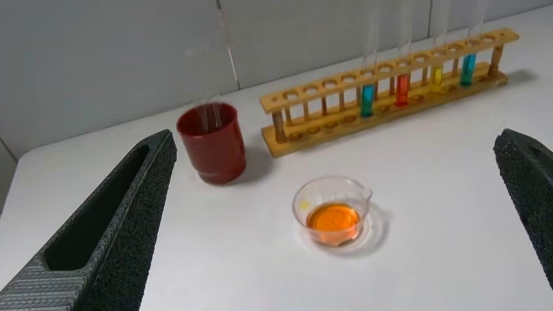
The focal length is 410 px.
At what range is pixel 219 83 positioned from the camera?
760 mm

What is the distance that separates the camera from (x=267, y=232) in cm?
49.7

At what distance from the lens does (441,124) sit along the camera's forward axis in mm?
592

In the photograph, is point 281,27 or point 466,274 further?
point 281,27

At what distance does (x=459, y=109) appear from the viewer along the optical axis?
2.004 feet

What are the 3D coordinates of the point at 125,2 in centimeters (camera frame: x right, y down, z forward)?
(-22.8, -23.3, 64.2)

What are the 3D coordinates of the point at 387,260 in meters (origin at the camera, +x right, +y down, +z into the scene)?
(0.121, 0.113, 0.438)

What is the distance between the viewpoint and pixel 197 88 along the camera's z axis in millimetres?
757

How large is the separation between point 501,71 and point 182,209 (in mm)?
557

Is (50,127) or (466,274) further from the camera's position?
(50,127)

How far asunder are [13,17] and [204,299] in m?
0.496

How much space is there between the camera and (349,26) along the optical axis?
0.755 metres

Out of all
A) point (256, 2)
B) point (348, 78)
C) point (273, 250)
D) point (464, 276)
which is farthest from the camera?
point (256, 2)

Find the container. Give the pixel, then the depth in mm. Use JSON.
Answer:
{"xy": [334, 219], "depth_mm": 488}

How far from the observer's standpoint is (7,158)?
2.459 ft

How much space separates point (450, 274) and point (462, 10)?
590mm

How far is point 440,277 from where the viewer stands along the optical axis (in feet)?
1.349

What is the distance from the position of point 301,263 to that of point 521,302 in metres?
0.220
